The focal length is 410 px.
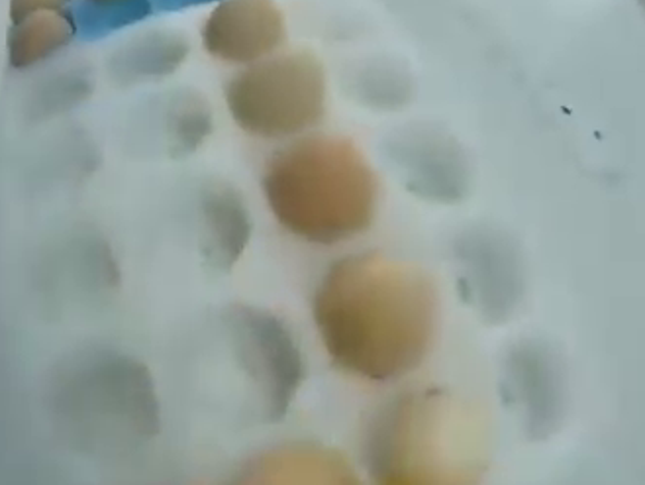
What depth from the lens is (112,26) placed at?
19.9cm

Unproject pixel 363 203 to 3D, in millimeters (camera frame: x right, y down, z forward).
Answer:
(15, -15, 153)

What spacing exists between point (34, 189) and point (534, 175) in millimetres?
273

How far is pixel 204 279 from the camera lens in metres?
0.14

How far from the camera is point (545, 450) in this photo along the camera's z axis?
5.89 inches

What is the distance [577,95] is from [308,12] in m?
0.23

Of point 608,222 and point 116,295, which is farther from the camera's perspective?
point 608,222

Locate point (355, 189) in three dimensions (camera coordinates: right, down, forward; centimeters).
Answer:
(1.2, -2.0, 15.1)

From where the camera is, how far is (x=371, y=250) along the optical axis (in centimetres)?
15.1

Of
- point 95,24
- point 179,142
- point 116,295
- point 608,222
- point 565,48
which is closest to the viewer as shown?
point 116,295

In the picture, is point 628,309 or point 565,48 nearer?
point 628,309

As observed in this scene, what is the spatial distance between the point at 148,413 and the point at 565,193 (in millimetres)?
259

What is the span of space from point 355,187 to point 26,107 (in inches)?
7.02

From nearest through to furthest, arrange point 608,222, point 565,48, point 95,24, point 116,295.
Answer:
point 116,295 → point 95,24 → point 608,222 → point 565,48

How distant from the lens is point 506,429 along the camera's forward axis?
14.0 centimetres

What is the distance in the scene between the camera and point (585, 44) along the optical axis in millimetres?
340

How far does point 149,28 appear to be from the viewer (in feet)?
0.63

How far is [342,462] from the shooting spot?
0.12m

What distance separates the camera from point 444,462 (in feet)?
0.38

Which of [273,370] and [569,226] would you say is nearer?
[273,370]

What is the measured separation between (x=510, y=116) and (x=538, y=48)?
126 mm

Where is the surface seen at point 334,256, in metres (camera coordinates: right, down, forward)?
(0.004, 0.005, 0.148)

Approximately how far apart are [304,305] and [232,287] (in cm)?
2.6
